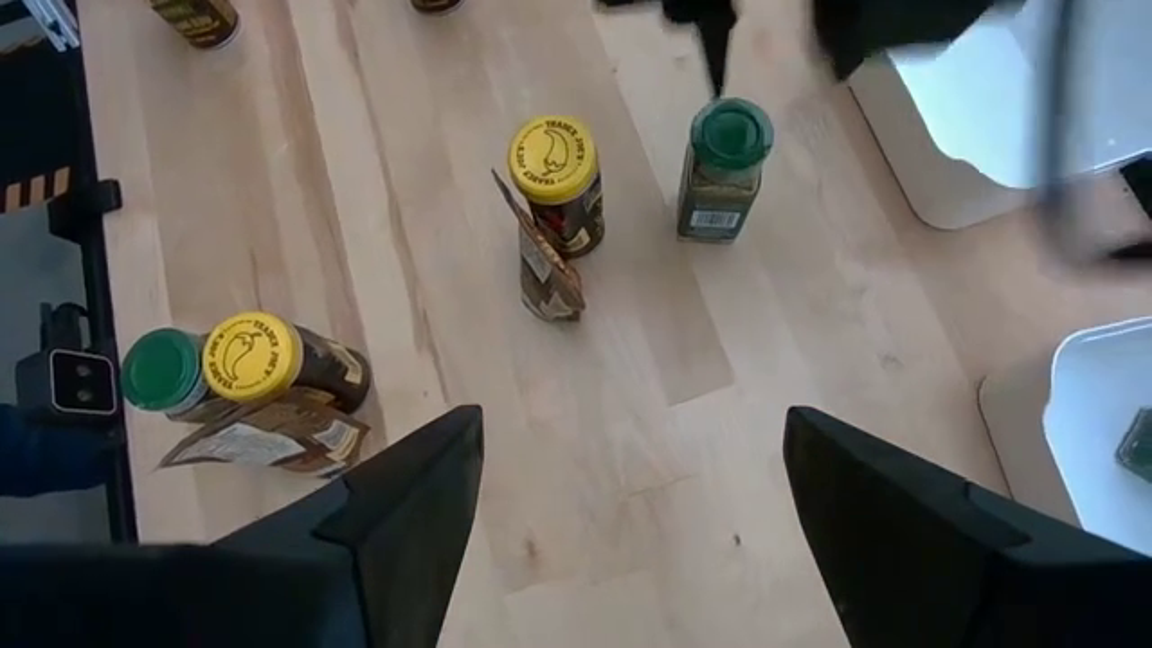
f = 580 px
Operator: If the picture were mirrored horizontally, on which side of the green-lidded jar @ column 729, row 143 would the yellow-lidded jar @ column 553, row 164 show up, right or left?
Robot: Right.
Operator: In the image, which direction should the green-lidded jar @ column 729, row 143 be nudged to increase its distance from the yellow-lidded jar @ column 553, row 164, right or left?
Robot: Right.
